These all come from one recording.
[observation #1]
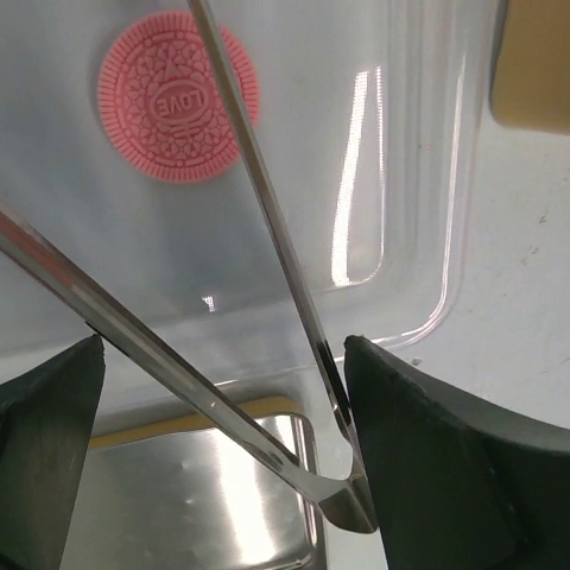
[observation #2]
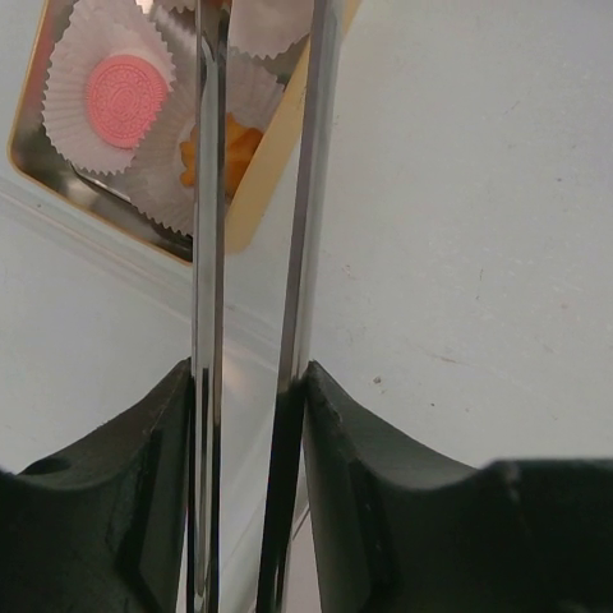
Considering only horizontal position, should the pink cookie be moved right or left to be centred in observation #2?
right
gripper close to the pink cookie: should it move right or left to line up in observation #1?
left
